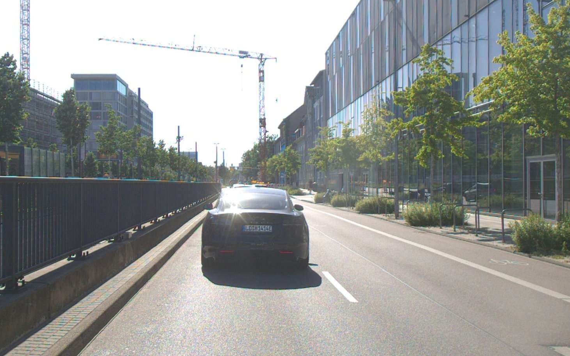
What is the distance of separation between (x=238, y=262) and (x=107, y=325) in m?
3.91

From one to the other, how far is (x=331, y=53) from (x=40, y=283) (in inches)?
2880

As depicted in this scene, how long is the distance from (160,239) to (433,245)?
277 inches

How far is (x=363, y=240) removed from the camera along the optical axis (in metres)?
17.8

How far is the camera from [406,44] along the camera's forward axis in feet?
141

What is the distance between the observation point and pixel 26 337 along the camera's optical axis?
17.9 ft

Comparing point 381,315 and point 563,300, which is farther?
point 563,300

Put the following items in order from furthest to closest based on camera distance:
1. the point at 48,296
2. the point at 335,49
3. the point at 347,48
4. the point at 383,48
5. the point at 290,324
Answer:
1. the point at 335,49
2. the point at 347,48
3. the point at 383,48
4. the point at 290,324
5. the point at 48,296

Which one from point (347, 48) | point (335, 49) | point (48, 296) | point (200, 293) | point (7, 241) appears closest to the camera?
point (7, 241)

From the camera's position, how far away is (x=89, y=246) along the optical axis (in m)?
8.47

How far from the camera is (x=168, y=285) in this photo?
31.1ft

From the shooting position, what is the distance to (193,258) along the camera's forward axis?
12760 mm

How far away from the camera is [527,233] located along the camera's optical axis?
1550 cm

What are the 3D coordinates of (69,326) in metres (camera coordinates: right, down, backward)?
(-2.05, 1.35, -5.91)

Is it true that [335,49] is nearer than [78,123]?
No

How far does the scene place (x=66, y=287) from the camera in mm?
6735

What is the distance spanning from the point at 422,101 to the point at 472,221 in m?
4.91

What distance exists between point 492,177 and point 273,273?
20531 millimetres

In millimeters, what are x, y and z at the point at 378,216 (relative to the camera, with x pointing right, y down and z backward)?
(4518, 1761, -30733)

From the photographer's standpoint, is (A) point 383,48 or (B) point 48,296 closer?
(B) point 48,296

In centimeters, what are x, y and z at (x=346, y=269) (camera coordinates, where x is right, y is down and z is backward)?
(111, 159, -1147)

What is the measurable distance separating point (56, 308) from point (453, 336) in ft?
13.4

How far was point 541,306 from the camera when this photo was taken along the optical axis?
8509mm
